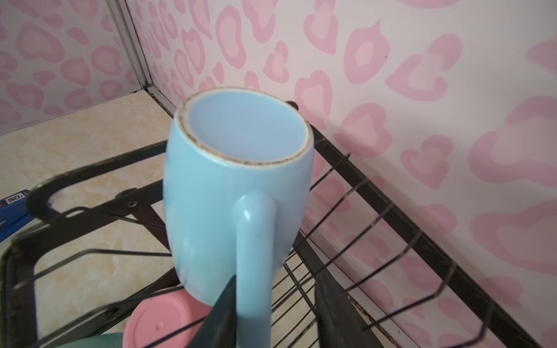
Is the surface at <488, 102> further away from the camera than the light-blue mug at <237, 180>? yes
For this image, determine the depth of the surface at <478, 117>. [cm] 15.1 centimeters.
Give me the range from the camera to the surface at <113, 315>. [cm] That's 22.6 centimeters.
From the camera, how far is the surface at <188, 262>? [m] Maybe 0.093 meters.
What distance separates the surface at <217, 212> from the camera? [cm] I'd say 7.2 centimeters.
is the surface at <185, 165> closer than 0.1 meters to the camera yes
